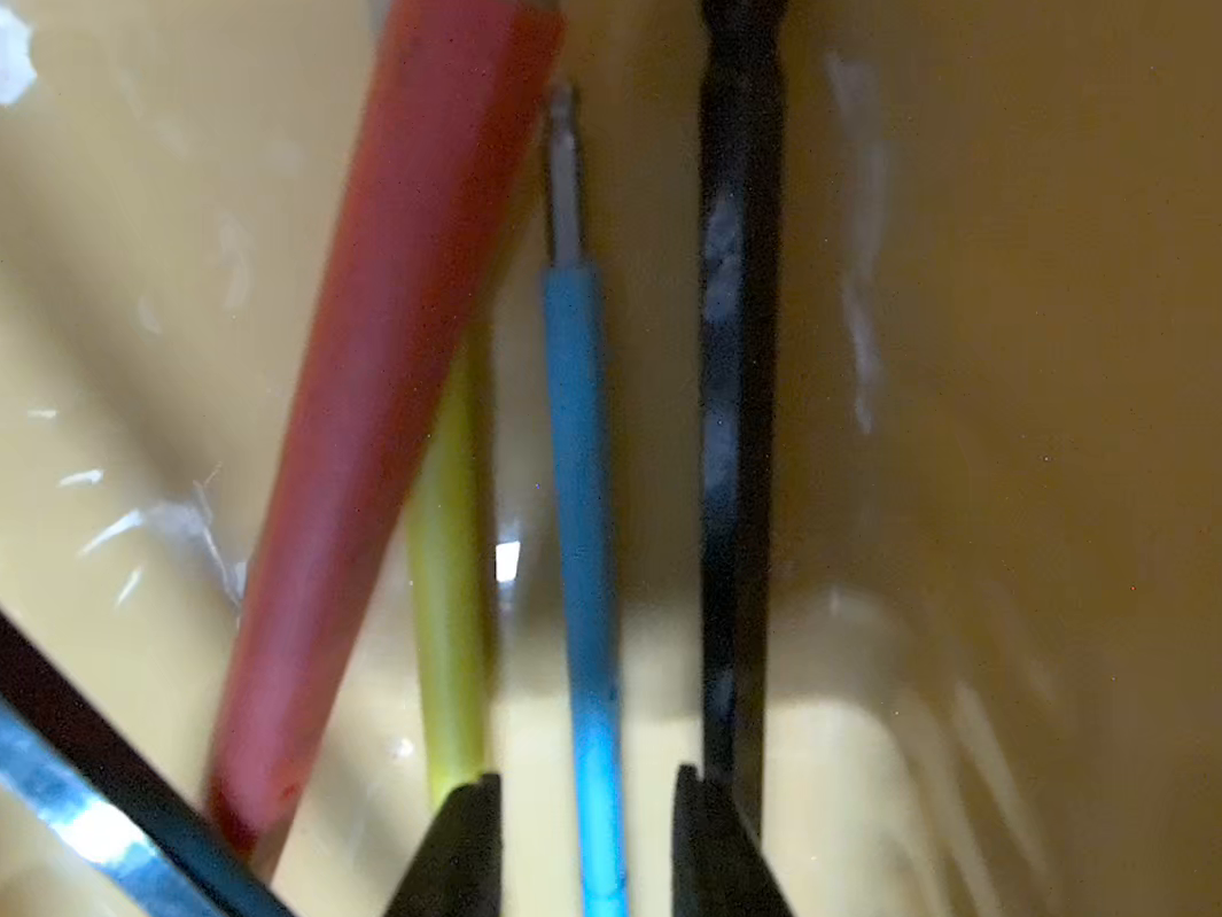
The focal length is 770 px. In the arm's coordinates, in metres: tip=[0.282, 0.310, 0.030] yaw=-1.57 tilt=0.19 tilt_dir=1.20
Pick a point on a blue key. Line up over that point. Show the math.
Blue key: pixel (577, 437)
Spot straight below the gripper: (588, 767)
Error right in the picture ≈ -0.002 m
Error up in the picture ≈ 0.044 m
Picture right, in the arm's axes = (cos(yaw), sin(yaw)) = (cos(-1.57), sin(-1.57)) = (0.001, -1.000)
Picture up, in the arm's axes = (-sin(yaw), cos(yaw)) = (1.000, 0.001)
Move = error right · picture right + error up · picture up = -0.002 · (0.001, -1.000) + 0.044 · (1.000, 0.001) = (0.044, 0.002) m
New position = tip + move = (0.282, 0.310) + (0.044, 0.002) = (0.326, 0.312) m
Length of the move = √(0.044² + 0.002²) = 0.044 m
Already lined up (within 0.02 m)? 0.044 ≥ 0.02, so no
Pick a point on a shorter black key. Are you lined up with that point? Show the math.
Shorter black key: pixel (740, 380)
Spot straight below the gripper: (588, 767)
Error right in the picture ≈ 0.015 m
Error up in the picture ≈ 0.050 m
Picture right, in the arm's axes = (cos(yaw), sin(yaw)) = (cos(-1.57), sin(-1.57)) = (0.001, -1.000)
Picture up, in the arm's axes = (-sin(yaw), cos(yaw)) = (1.000, 0.001)
Move = error right · picture right + error up · picture up = 0.015 · (0.001, -1.000) + 0.050 · (1.000, 0.001) = (0.050, -0.015) m
New position = tip + move = (0.282, 0.310) + (0.050, -0.015) = (0.332, 0.295) m
Length of the move = √(0.050² + (-0.015)²) = 0.052 m
Lined up (within 0.02 m)? 0.052 ≥ 0.02, so no
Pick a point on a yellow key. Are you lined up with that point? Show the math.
Yellow key: pixel (450, 615)
Spot straight below the gripper: (588, 767)
Error right in the picture ≈ -0.016 m
Error up in the picture ≈ 0.023 m
Picture right, in the arm's axes = (cos(yaw), sin(yaw)) = (cos(-1.57), sin(-1.57)) = (0.001, -1.000)
Picture up, in the arm's axes = (-sin(yaw), cos(yaw)) = (1.000, 0.001)
Move = error right · picture right + error up · picture up = -0.016 · (0.001, -1.000) + 0.023 · (1.000, 0.001) = (0.023, 0.016) m
New position = tip + move = (0.282, 0.310) + (0.023, 0.016) = (0.305, 0.326) m
Length of the move = √(0.023² + 0.016²) = 0.028 m
Lined up (within 0.02 m)? 0.028 ≥ 0.02, so no
